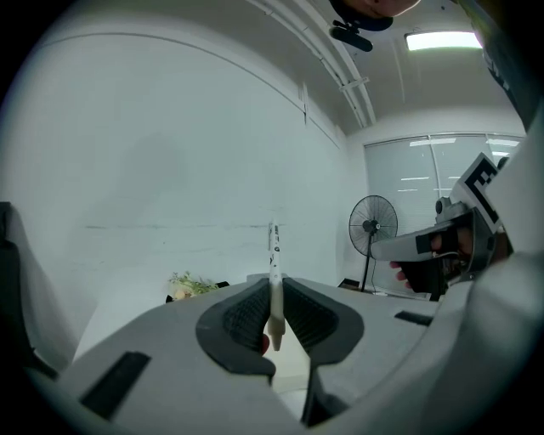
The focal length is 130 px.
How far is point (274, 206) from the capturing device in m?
0.812

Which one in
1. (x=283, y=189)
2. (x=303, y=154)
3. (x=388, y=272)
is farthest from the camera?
(x=388, y=272)

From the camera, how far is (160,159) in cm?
39.4

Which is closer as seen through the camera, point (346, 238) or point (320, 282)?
point (320, 282)

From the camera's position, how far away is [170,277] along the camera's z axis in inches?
16.45

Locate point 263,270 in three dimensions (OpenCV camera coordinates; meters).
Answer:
(-0.059, 0.331, 0.755)

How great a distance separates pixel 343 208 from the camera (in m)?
1.732

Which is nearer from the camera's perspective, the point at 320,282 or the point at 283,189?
the point at 283,189

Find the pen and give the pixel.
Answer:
(273,263)

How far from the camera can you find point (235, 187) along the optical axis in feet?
2.070

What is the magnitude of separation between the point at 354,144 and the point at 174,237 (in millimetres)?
2697

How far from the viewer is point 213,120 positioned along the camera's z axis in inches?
20.84

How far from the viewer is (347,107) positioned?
73.18 inches

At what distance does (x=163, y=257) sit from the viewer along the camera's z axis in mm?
412

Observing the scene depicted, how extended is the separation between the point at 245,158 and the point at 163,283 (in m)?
0.717

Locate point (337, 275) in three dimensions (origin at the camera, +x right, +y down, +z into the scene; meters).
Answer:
(0.942, 0.862, 1.675)

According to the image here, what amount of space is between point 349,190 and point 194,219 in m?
2.232

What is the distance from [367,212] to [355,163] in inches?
37.45
